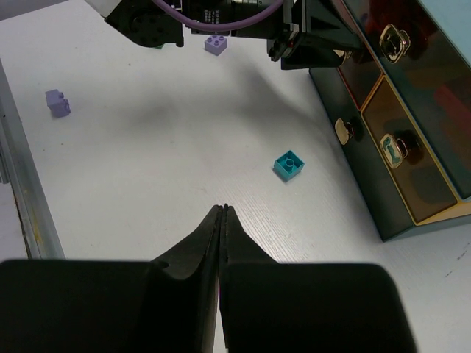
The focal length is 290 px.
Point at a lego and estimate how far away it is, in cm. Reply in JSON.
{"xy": [288, 165], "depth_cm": 44.0}
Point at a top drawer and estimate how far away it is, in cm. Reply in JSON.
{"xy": [430, 75], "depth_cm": 27.1}
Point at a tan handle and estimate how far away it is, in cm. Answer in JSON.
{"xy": [394, 40], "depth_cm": 30.5}
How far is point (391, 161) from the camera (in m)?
0.344
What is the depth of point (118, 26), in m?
0.314
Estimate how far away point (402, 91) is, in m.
0.308
